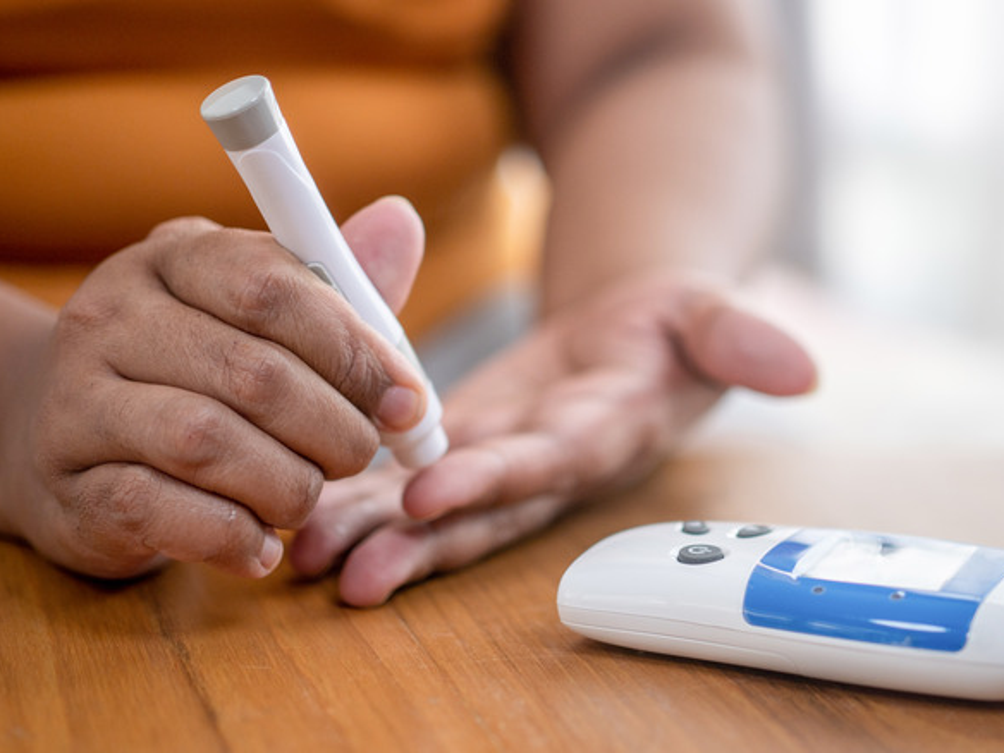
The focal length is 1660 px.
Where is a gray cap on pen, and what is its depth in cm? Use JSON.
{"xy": [243, 112], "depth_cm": 35.0}
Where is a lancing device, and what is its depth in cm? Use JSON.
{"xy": [312, 231], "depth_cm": 37.6}
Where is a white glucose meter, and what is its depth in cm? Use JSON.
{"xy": [826, 604], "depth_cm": 34.5}
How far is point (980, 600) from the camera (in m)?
0.337
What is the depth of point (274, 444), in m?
0.379
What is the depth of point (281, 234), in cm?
37.7
